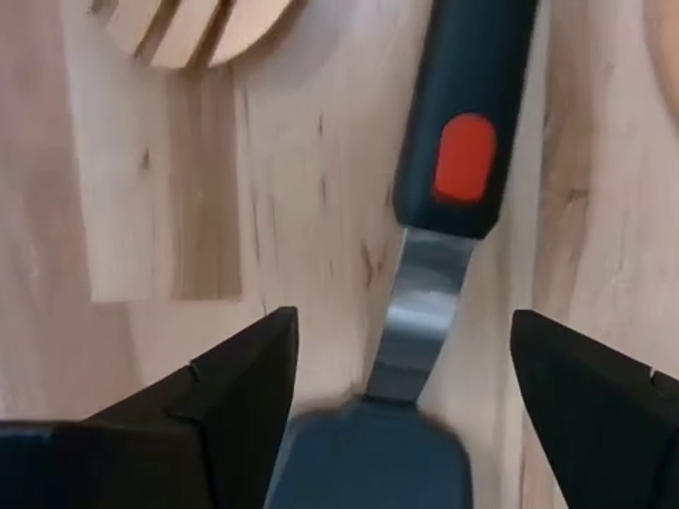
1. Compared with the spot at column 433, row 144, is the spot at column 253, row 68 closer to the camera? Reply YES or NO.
NO.
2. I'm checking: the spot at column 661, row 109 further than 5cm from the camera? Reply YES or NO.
YES.
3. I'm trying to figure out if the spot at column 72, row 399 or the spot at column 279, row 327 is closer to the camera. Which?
The spot at column 279, row 327.
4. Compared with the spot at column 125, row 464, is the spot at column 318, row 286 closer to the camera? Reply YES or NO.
NO.
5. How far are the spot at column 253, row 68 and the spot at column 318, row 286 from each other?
6.4cm.
